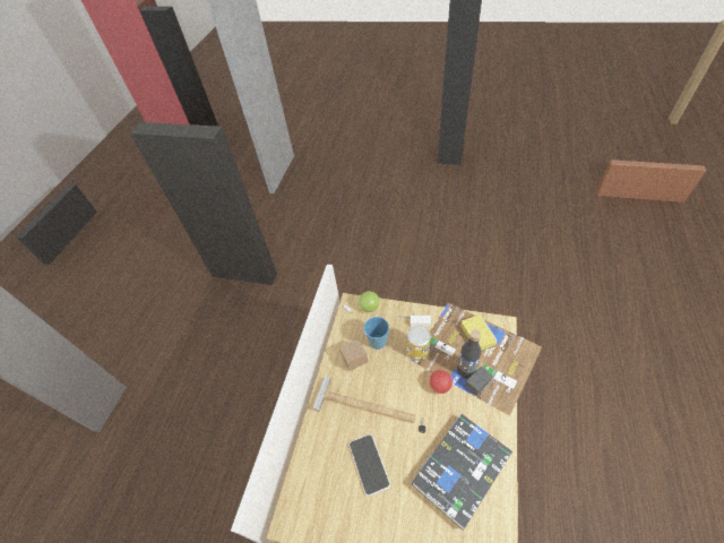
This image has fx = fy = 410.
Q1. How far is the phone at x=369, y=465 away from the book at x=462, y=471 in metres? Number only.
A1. 0.26

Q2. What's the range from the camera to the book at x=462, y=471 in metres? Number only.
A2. 1.14

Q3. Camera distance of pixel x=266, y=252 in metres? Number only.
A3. 2.30

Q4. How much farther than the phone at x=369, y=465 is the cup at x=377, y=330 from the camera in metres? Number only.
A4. 0.26

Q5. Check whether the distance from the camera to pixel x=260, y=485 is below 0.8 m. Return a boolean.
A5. false

